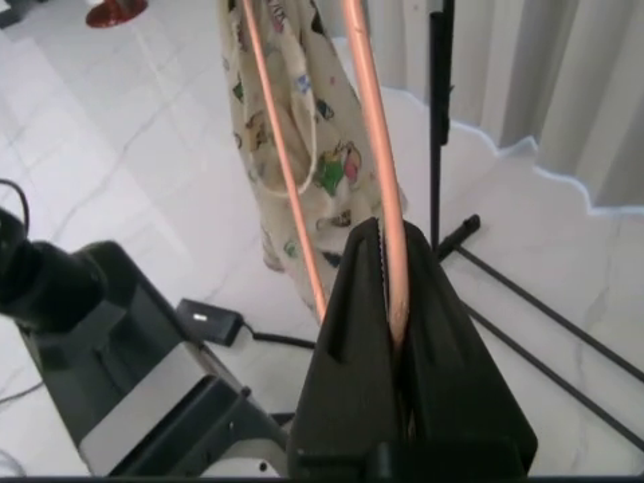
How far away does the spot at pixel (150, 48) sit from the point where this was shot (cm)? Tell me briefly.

Roughly 241 cm.

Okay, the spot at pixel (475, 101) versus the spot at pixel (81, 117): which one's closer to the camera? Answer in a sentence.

The spot at pixel (475, 101) is nearer the lens.

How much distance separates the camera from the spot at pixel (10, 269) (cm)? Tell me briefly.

About 43 cm from the camera.

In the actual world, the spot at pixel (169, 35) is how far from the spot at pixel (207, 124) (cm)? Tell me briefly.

About 92 cm.

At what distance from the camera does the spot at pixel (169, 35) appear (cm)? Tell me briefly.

Approximately 246 cm.

